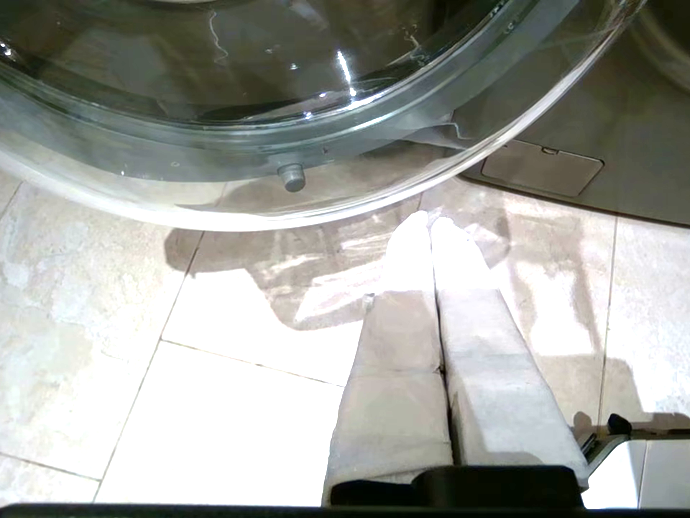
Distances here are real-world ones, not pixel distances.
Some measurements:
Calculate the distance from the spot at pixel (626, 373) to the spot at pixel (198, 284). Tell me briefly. About 0.680 meters.
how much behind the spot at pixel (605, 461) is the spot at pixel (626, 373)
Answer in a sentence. Depth difference is 0.259 meters.
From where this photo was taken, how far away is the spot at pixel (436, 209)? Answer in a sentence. The depth is 0.792 meters.
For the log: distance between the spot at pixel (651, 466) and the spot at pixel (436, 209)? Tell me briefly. Just about 0.490 meters.
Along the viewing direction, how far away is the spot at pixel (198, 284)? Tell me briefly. Somewhere near 0.774 meters.
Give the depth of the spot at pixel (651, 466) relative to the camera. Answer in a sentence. It's about 0.409 meters away.
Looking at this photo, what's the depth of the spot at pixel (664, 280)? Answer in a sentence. It's roughly 0.722 meters from the lens.
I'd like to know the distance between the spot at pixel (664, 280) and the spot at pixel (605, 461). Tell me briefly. Approximately 0.440 meters.
